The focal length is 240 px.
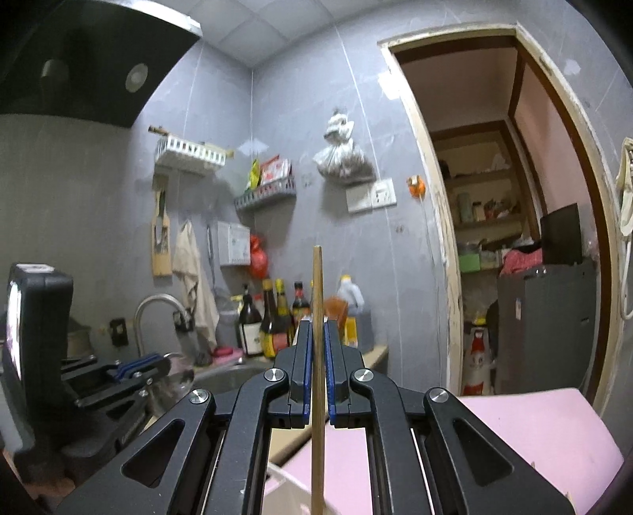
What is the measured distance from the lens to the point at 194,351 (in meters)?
0.730

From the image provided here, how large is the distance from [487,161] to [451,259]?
163.1 cm

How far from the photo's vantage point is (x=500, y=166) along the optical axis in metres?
1.446

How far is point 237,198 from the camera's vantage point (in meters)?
0.982

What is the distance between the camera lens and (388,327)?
2.491 feet

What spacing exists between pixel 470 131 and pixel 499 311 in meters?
1.511

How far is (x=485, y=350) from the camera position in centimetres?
127.7

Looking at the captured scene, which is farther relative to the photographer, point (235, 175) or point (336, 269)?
point (235, 175)

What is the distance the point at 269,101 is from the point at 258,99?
0.106m

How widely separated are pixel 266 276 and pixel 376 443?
0.959 meters

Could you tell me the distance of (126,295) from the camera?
0.557m

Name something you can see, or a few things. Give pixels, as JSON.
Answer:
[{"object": "wooden chopstick", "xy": [317, 285]}]

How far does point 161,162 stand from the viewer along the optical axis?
662mm

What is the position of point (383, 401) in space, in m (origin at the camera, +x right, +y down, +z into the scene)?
(0.023, 0.045, 0.068)

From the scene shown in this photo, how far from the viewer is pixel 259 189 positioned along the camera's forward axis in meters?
0.910

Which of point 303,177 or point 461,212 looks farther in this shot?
point 461,212

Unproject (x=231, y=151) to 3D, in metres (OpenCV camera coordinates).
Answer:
(-0.322, -0.439, 0.837)

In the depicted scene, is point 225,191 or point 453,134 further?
point 453,134
